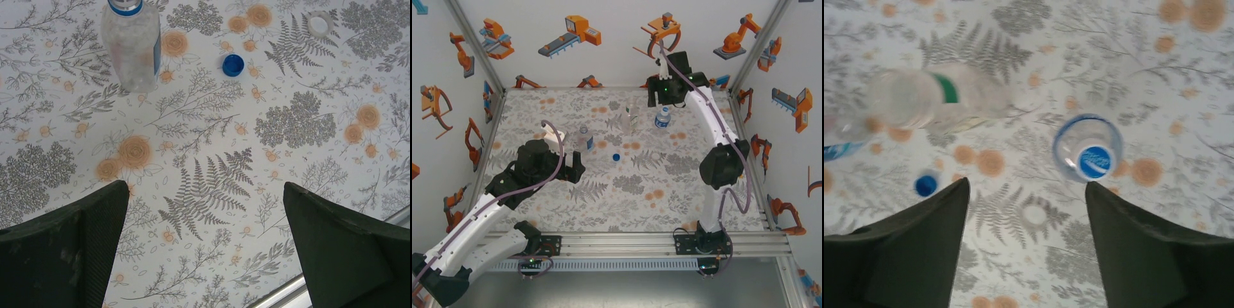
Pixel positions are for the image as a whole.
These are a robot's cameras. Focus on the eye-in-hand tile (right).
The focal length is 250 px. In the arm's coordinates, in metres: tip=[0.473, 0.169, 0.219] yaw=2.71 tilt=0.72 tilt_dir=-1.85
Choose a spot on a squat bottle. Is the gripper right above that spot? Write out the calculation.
Squat bottle: at (1089, 151)
Going straight down, the gripper lands at: (1048, 144)
Gap right in the picture ~ 0.040 m
Gap up in the picture ~ 0.014 m (as if seen from straight overhead; perspective puts the point's pixel below the landing spot)
Picture right, in the arm's axes = (cos(yaw), sin(yaw)) = (cos(2.71), sin(2.71)) = (-0.908, 0.418)
Picture up, in the arm's axes = (-sin(yaw), cos(yaw)) = (-0.418, -0.908)
Move = gap right * picture right + gap up * picture up = 0.040 * (-0.908, 0.418) + 0.014 * (-0.418, -0.908) = (-0.042, 0.004) m
Goal = tip + move = (0.473, 0.169) + (-0.042, 0.004) = (0.431, 0.173) m
Length of the move = sqrt((-0.042)**2 + 0.004**2) = 0.042 m
Lined up (within 0.02 m)? 0.042 >= 0.02, so no
